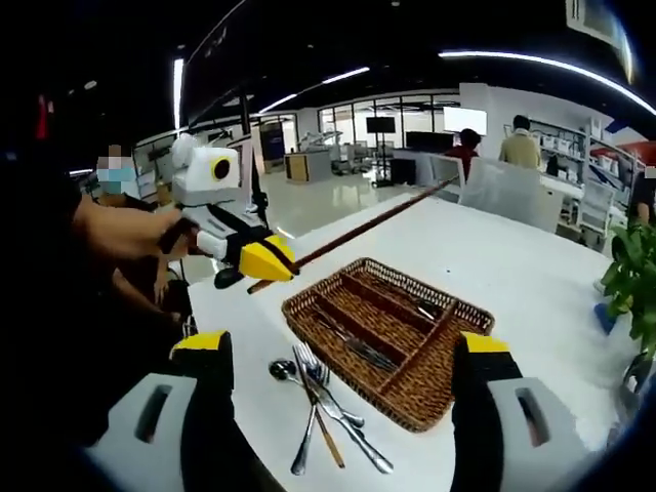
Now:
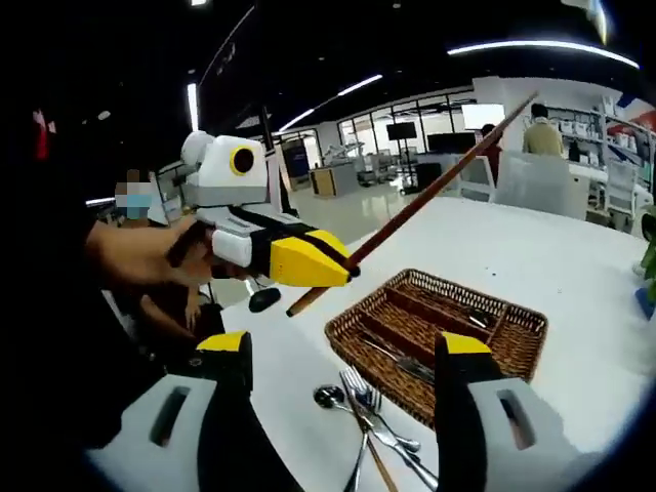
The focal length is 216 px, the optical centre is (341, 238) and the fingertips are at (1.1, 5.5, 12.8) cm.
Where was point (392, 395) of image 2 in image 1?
[339, 371]
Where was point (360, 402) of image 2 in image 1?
[310, 376]
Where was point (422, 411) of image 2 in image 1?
[366, 388]
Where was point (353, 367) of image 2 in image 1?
[305, 343]
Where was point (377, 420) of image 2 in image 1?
[325, 394]
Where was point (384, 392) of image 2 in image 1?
[332, 368]
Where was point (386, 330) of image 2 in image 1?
[339, 313]
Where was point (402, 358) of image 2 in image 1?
[351, 339]
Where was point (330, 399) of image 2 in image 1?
[284, 371]
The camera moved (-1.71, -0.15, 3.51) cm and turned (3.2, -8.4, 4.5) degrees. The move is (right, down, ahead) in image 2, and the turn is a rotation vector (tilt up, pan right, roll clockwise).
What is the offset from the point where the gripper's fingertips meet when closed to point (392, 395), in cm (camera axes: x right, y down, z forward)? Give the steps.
Same point in image 1: (339, 371)
Lens distortion: too large to triangulate
Estimated depth ~ 24.3 cm
Right of the camera ~ 7.2 cm
Down from the camera ~ 22.4 cm
From the fingertips = (right, down, depth) - fingertips = (7.2, 22.4, 24.3) - (1.1, 5.5, 12.8) = (6.1, 16.9, 11.5) cm
Between the fingers? no
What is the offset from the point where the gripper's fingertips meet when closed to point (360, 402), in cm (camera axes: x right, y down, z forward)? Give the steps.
Same point in image 1: (310, 376)
Lens distortion: too large to triangulate
Estimated depth ~ 25.6 cm
Right of the camera ~ 2.9 cm
Down from the camera ~ 24.7 cm
From the fingertips = (right, down, depth) - fingertips = (2.9, 24.7, 25.6) - (1.1, 5.5, 12.8) = (1.8, 19.2, 12.8) cm
Between the fingers? no
